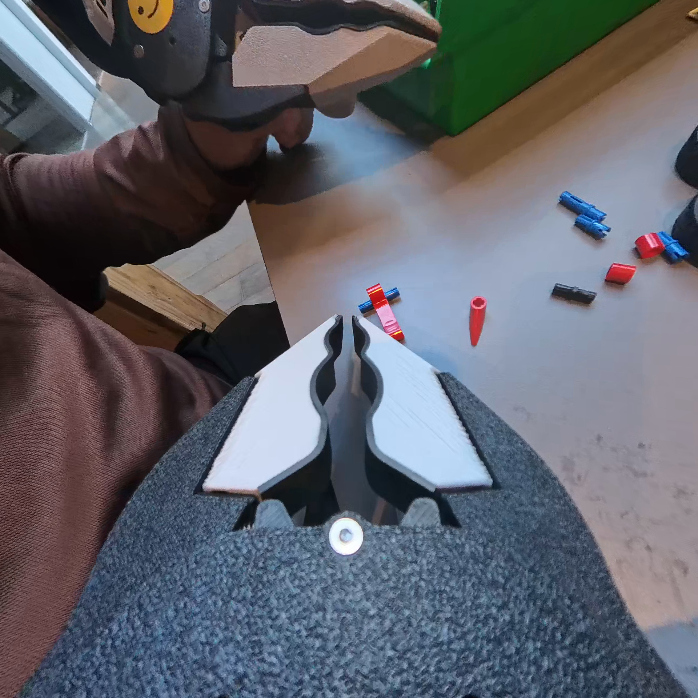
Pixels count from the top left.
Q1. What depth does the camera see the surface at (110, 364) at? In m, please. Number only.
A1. 0.195

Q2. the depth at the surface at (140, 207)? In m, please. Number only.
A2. 0.248

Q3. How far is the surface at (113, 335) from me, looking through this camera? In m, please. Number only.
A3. 0.219

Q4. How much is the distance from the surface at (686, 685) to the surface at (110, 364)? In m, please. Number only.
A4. 0.291

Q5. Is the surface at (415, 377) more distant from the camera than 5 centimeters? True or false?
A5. true

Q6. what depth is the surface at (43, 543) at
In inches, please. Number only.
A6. 5.1

